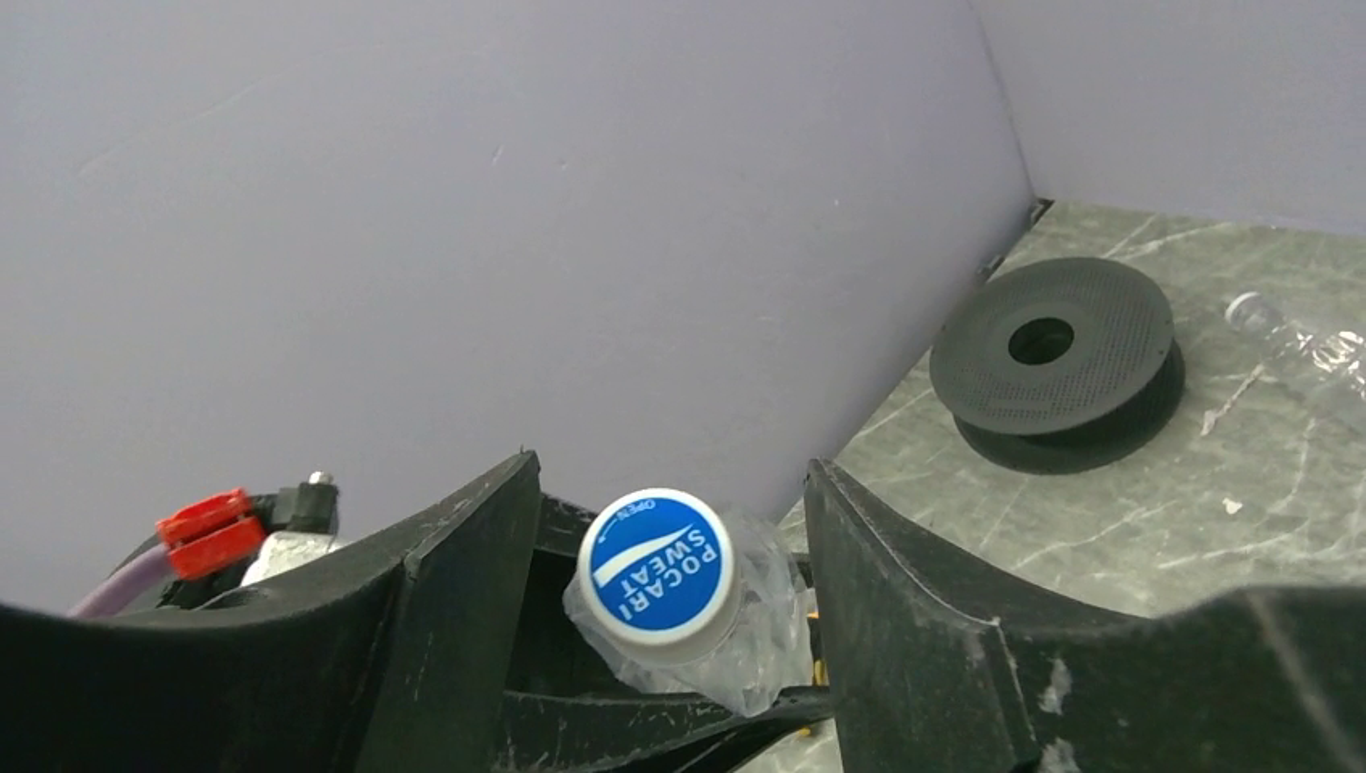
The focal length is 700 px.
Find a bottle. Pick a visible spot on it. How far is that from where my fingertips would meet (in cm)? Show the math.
Where the fingertips would meet: at (668, 471), depth ≈ 14.9 cm
Bottle: at (1312, 353), depth ≈ 53.6 cm
Forward = object depth − fingertip depth = 53.6 − 14.9 = 38.7 cm
Right of the fingertips ≈ 48.4 cm
Down from the fingertips ≈ -4.2 cm
Distance = √(forward² + right² + down²) = √(38.7² + 48.4² + (-4.2)²) = 62.1 cm
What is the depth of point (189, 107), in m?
0.43
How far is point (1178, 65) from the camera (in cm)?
58.8
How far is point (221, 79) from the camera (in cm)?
43.8
